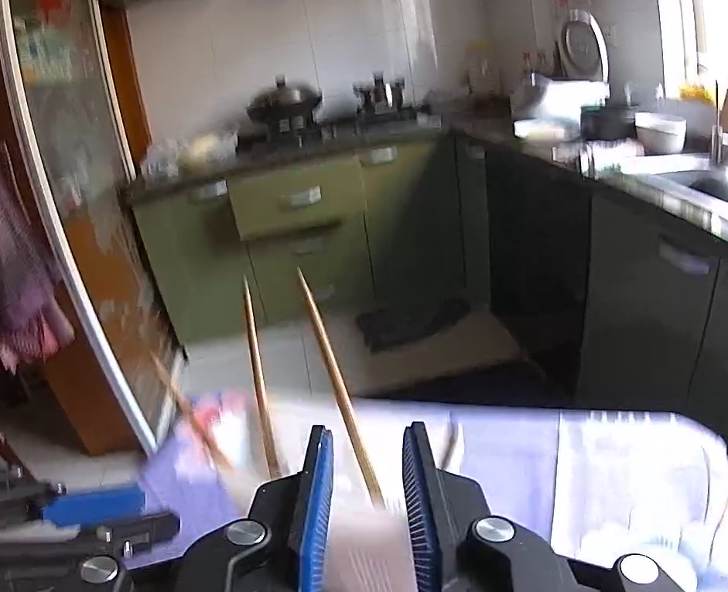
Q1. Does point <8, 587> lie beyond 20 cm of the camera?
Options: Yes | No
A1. No

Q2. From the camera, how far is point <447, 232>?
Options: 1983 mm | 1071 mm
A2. 1983 mm

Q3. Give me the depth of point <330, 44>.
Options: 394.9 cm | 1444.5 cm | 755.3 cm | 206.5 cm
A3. 206.5 cm

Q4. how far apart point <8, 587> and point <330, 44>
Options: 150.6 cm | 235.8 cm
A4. 235.8 cm

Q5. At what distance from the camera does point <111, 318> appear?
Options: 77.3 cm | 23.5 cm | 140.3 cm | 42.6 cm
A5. 140.3 cm

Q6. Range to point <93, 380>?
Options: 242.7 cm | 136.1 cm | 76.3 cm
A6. 136.1 cm

